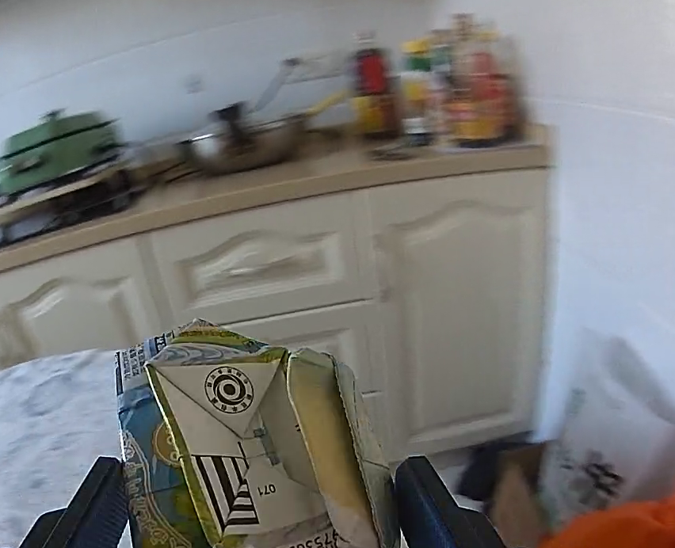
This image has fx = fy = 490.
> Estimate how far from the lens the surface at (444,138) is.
972mm
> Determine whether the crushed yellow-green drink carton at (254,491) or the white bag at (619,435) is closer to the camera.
The crushed yellow-green drink carton
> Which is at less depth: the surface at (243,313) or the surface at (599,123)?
The surface at (599,123)
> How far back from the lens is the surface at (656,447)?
552mm
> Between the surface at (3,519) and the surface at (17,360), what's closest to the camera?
The surface at (3,519)
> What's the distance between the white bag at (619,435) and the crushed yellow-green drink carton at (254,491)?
714mm
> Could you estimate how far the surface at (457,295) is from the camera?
980mm
